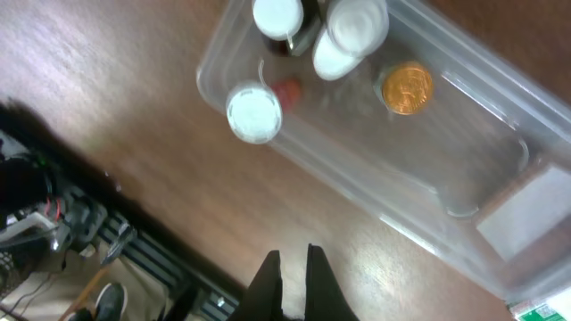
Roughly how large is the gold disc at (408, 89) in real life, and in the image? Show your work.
Actual size ~ 3.8 cm
Edge pixels: (391, 72), (423, 104)
Size in pixels = sqrt((423 - 391)**2 + (104 - 72)**2) = 45 px
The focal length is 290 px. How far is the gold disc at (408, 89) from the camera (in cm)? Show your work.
Distance = focal length * actual size / size in pixels = 290 * 3.8 / 45 = 24.5 cm
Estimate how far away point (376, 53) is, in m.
0.281
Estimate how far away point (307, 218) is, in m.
0.350
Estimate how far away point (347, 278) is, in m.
0.369
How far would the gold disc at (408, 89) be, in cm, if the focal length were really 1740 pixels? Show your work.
Distance = focal length * actual size / size in pixels = 1740 * 3.8 / 45 = 146.9 cm
